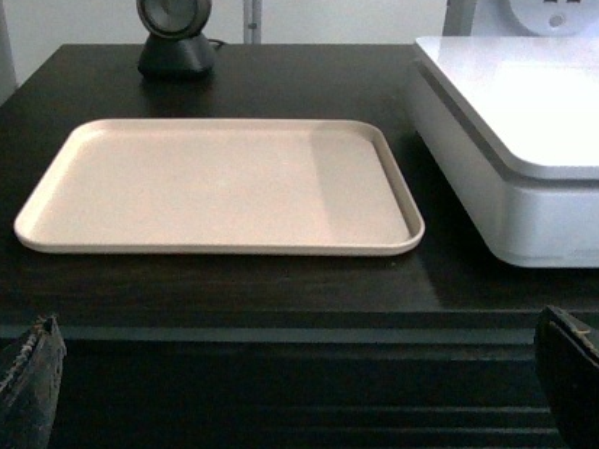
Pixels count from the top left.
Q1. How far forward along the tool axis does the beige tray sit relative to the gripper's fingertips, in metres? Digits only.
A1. 0.365

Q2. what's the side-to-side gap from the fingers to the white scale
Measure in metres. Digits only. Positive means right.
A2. 0.156

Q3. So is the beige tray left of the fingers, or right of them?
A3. left

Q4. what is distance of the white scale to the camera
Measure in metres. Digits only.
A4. 0.352

